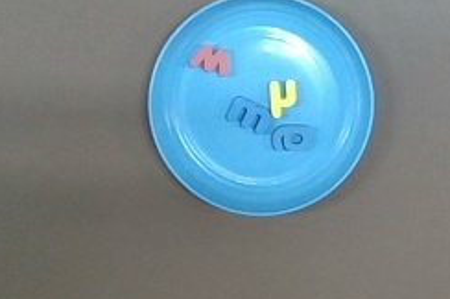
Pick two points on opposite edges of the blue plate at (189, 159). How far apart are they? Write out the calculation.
Actual size ~ 20.0 cm
Edges: (148, 104), (375, 104)
Size in pixels = 375 - 148 = 227 px
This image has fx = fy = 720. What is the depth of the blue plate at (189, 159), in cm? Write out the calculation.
Distance from the camera = focal length * actual size / size in pixels = 720 * 20.0 / 227 = 63.4 cm
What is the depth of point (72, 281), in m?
0.656
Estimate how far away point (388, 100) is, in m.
0.656
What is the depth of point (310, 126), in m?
0.648
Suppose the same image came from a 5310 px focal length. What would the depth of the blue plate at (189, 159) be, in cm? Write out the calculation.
Distance from the camera = focal length * actual size / size in pixels = 5310 * 20.0 / 227 = 467.8 cm
